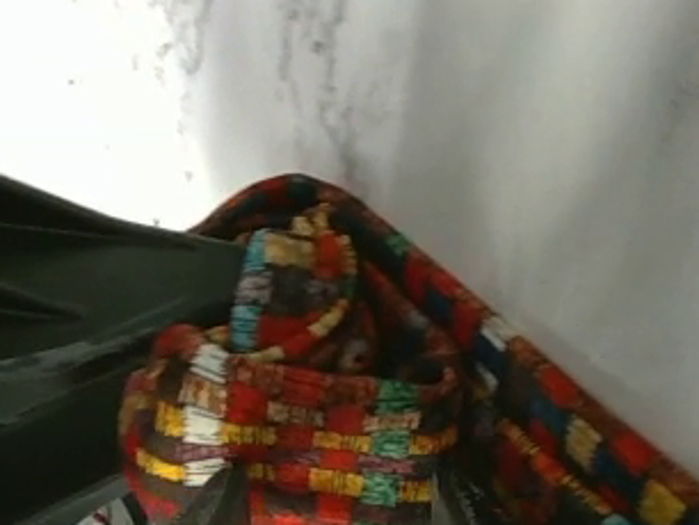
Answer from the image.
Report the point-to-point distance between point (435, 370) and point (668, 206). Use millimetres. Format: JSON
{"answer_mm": 51}
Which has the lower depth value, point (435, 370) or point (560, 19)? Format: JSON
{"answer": "point (560, 19)"}
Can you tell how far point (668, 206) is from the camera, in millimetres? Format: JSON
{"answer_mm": 103}
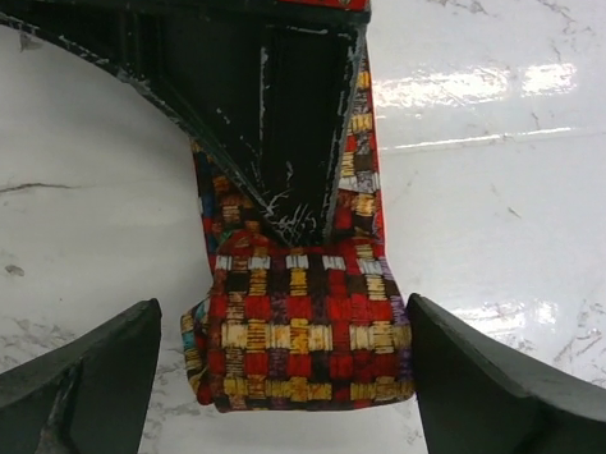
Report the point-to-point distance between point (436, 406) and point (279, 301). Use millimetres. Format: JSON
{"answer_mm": 52}
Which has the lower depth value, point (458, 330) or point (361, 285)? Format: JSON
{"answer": "point (458, 330)"}
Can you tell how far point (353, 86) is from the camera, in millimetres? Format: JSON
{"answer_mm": 131}
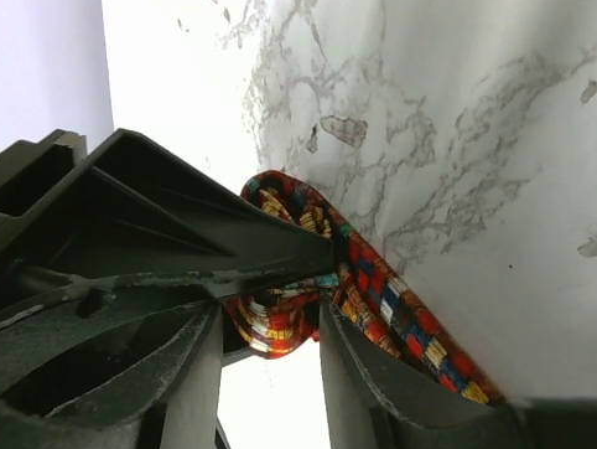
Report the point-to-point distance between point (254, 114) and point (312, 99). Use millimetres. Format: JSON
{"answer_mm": 53}
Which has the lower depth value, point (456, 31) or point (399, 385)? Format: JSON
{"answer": "point (399, 385)"}
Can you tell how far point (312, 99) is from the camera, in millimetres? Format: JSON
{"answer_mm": 173}
